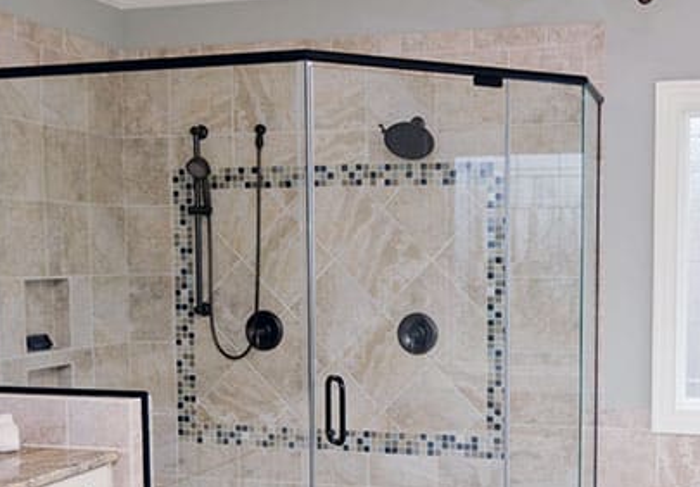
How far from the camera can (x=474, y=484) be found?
148 inches

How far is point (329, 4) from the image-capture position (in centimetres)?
424

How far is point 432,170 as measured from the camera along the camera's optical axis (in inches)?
150

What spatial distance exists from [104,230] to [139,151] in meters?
0.35

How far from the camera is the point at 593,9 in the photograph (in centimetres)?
376

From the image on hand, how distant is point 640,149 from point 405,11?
3.90 feet

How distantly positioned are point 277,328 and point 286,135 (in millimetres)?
717

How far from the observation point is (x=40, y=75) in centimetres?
352

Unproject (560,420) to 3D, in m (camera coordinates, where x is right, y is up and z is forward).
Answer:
(0.84, -0.70, 3.57)

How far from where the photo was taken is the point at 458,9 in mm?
3995

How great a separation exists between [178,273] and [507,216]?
1312 millimetres

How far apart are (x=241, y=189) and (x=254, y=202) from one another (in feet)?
0.32

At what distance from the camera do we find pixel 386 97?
11.4 ft

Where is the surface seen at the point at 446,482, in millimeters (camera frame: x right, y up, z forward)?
(406, -1011, 3833)

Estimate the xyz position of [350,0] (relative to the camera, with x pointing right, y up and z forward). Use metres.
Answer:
(0.02, 1.06, 4.20)

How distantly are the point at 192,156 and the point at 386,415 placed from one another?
4.31 feet

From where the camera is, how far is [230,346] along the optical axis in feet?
12.2

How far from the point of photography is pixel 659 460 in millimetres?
3596
